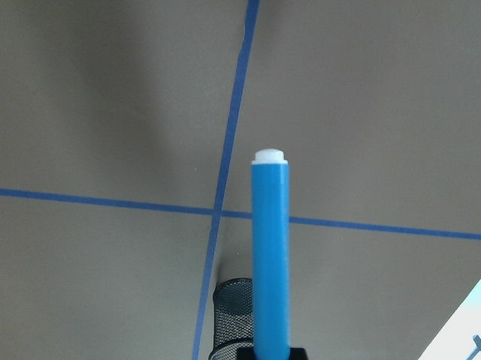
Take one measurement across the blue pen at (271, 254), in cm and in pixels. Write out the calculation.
True size ≈ 1.3 cm
Opposite edges: (253, 254), (287, 254)
Size in the image = 287 − 253 = 34 px
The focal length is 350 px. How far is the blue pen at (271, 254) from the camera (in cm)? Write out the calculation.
Depth = focal length × true size / size in the image = 350 × 1.3 / 34 = 13.4 cm
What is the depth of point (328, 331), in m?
0.560
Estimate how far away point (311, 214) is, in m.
0.427
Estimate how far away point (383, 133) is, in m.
0.371
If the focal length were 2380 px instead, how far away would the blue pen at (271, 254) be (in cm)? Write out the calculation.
Depth = focal length × true size / size in the image = 2380 × 1.3 / 34 = 91.0 cm
